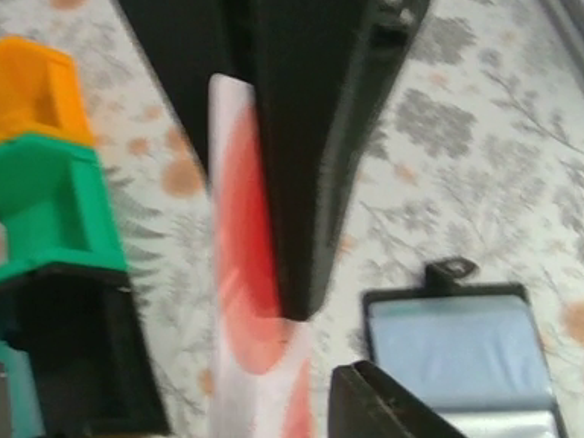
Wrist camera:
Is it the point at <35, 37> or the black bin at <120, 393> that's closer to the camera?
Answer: The black bin at <120, 393>
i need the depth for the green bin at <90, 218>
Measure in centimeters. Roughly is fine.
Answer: 49 centimeters
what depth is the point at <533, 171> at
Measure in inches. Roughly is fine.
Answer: 21 inches
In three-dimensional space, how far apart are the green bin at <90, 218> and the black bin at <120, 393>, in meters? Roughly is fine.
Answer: 0.14 meters
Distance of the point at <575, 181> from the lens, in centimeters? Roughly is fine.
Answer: 52 centimeters
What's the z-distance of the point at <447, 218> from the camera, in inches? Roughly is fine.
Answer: 20 inches
